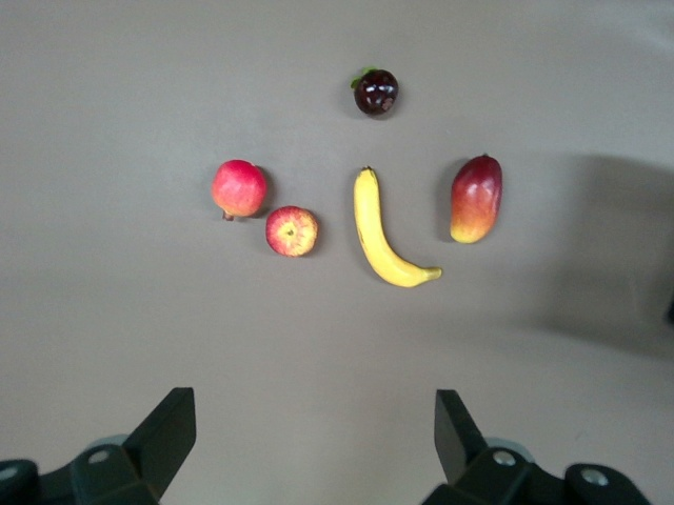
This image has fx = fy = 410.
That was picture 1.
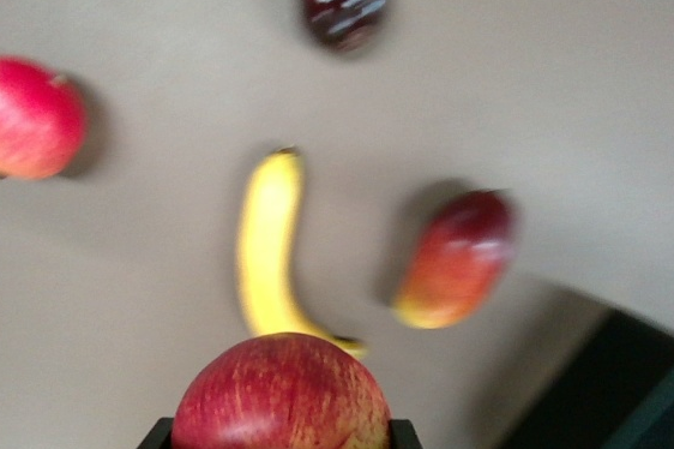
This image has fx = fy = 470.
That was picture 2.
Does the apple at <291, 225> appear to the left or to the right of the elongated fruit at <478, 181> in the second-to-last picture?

left

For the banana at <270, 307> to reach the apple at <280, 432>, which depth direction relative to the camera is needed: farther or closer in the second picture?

closer

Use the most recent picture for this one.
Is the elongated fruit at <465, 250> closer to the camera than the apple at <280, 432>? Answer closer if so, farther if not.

farther

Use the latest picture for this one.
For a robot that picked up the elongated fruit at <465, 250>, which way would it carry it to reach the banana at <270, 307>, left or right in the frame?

left

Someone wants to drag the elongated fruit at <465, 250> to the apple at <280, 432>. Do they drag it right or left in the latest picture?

left

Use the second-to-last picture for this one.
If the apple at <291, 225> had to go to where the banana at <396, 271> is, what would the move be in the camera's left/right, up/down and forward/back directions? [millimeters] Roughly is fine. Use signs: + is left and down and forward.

(-147, 63, 25)

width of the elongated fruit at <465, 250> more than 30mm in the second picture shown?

yes

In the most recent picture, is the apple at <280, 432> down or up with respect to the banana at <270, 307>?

down

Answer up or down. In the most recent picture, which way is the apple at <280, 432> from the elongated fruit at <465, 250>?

down

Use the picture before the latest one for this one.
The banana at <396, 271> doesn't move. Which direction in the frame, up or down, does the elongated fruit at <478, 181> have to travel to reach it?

down

